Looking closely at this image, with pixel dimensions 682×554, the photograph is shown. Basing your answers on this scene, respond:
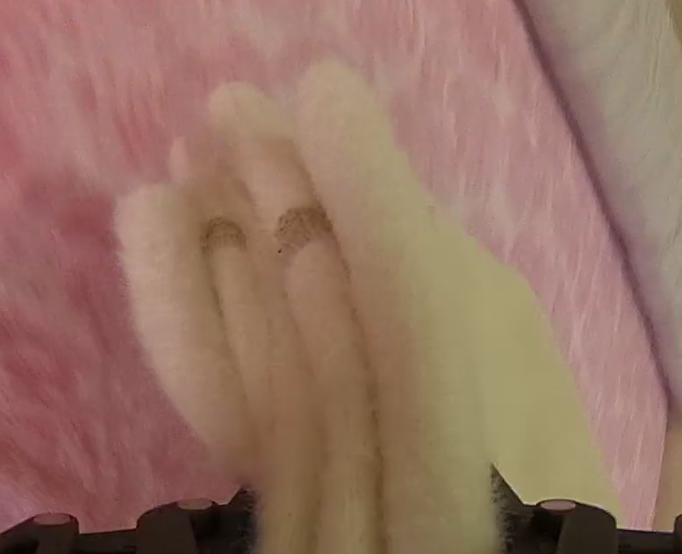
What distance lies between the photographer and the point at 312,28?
45.2 centimetres

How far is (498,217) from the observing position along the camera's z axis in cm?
68.5

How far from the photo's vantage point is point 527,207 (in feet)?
2.471

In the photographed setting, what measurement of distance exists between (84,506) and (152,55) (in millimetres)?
233

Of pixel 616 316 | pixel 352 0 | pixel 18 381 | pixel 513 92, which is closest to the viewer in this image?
pixel 18 381

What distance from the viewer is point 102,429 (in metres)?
0.282

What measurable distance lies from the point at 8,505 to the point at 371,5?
0.457 meters

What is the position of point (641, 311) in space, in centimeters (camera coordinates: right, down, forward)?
(60.0, 6.4, 120.9)

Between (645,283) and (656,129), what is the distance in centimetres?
31.2

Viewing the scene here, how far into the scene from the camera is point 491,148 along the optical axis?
2.241ft

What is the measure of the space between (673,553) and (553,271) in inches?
30.23

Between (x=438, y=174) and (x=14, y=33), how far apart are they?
405 millimetres

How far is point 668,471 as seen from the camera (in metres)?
1.330

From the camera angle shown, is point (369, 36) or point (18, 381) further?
point (369, 36)

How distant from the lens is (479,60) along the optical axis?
679mm

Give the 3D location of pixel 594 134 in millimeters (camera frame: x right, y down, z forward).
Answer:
(379, -219, 917)

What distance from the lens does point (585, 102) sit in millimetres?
880

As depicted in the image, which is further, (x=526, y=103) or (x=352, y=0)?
(x=526, y=103)

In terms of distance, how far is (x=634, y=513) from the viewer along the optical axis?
113.4 cm

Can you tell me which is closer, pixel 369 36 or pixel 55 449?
pixel 55 449

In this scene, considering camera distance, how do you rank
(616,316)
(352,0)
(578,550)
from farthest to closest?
(616,316) > (352,0) > (578,550)

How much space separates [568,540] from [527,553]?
0.010 meters

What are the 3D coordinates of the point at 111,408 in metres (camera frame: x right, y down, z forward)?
(-0.108, 0.060, 0.288)
